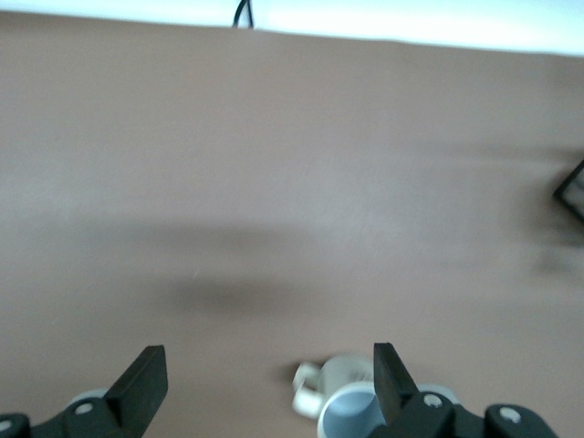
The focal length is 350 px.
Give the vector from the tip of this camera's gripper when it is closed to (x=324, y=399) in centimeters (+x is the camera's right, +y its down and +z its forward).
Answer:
(4.1, 11.7, 18.4)

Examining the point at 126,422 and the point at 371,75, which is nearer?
the point at 126,422

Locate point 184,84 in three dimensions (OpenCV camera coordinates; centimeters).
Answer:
(-13.2, -16.4, 42.3)

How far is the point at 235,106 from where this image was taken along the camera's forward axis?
0.423 m

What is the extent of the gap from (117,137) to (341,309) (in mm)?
342

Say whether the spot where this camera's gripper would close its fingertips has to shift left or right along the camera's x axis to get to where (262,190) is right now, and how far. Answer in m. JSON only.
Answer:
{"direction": "left", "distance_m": 0.027}

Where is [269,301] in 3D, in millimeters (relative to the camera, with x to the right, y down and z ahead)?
(-30, 98, 425)

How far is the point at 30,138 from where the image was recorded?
426 mm

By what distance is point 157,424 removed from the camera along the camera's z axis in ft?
1.402

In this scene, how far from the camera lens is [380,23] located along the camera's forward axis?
0.419m

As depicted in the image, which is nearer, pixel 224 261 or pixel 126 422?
pixel 126 422

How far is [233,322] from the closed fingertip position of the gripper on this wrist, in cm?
27.7

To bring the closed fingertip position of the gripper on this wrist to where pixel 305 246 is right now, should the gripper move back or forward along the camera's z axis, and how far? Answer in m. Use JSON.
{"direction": "forward", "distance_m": 0.260}

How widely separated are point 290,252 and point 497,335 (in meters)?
0.270

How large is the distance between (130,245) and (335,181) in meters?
0.260

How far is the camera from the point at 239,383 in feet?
1.400

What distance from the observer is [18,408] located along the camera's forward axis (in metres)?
0.428

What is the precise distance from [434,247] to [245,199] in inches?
9.20

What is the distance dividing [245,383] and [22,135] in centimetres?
40.6

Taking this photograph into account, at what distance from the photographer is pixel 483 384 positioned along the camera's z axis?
1.390 ft

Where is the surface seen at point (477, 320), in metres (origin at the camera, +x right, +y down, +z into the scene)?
(0.221, 0.121, 0.423)

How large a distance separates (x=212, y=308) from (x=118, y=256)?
0.130 m

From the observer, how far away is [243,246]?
0.425 metres

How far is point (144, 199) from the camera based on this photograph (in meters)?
0.425
